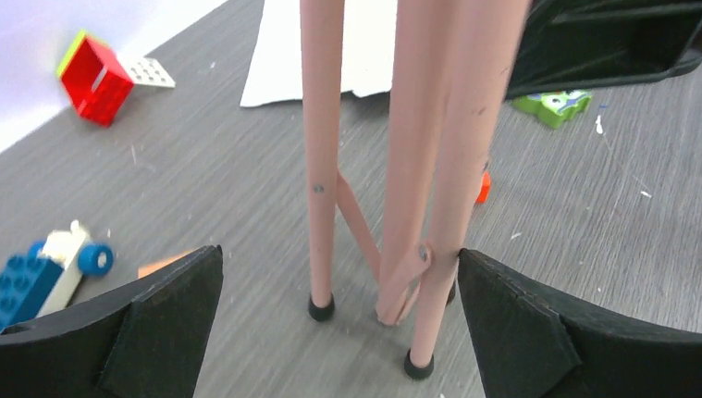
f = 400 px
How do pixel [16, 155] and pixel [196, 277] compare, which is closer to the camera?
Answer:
Going with pixel [196, 277].
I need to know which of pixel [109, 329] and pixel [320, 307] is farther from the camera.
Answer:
The farther one is pixel [320, 307].
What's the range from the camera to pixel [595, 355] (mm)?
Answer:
That's 69 mm.
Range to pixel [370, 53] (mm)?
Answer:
The depth is 501 mm.
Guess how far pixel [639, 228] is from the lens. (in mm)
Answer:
I'd estimate 325 mm.
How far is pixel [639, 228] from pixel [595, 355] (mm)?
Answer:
About 321 mm, straight-line.
